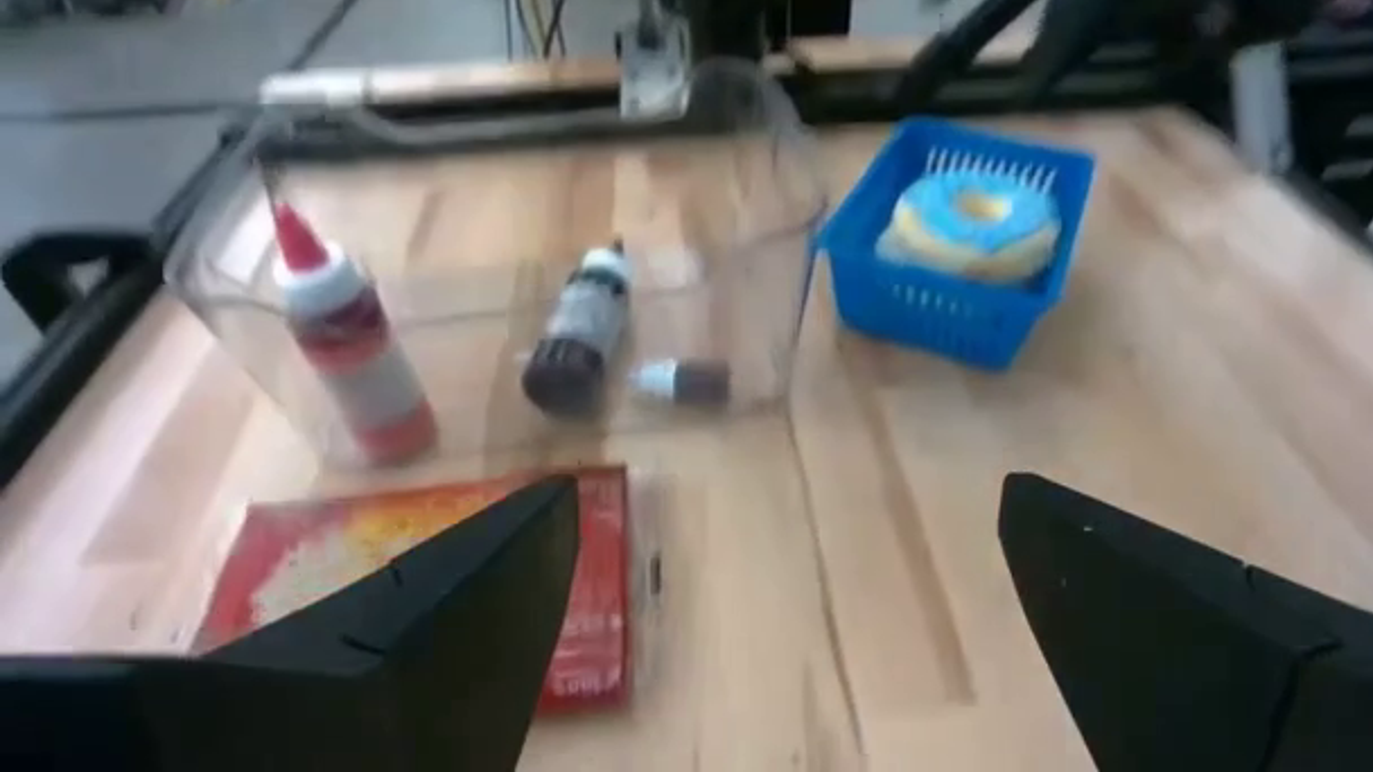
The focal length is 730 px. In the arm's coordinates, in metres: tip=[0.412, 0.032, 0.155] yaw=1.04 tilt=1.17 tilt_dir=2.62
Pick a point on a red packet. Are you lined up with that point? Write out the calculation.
Red packet: at (312, 545)
Where the gripper would land if it went straight down: below the image
Error right in the image ≈ -0.177 m
Error up in the image ≈ 0.093 m
Image right, in the arm's axes = (cos(yaw), sin(yaw)) = (cos(1.04), sin(1.04)) = (0.506, 0.862)
Image up, in the arm's axes = (-sin(yaw), cos(yaw)) = (-0.862, 0.506)
Move = error right * image right + error up * image up = -0.177 * (0.506, 0.862) + 0.093 * (-0.862, 0.506) = (-0.170, -0.106) m
Target = tip + move = (0.412, 0.032) + (-0.170, -0.106) = (0.242, -0.074) m
Distance to move = sqrt((-0.170)^2 + (-0.106)^2) = 0.200 m
Lined up (within 0.02 m)? 0.200 >= 0.02, so no
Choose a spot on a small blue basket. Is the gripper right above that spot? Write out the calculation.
Small blue basket: at (920, 308)
Where the gripper would land if it went straight down: below the image
Error right in the image ≈ 0.079 m
Error up in the image ≈ 0.216 m
Image right, in the arm's axes = (cos(yaw), sin(yaw)) = (cos(1.04), sin(1.04)) = (0.506, 0.862)
Image up, in the arm's axes = (-sin(yaw), cos(yaw)) = (-0.862, 0.506)
Move = error right * image right + error up * image up = 0.079 * (0.506, 0.862) + 0.216 * (-0.862, 0.506) = (-0.146, 0.177) m
Target = tip + move = (0.412, 0.032) + (-0.146, 0.177) = (0.266, 0.209) m
Distance to move = sqrt((-0.146)^2 + 0.177^2) = 0.229 m
Lined up (within 0.02 m)? 0.229 >= 0.02, so no
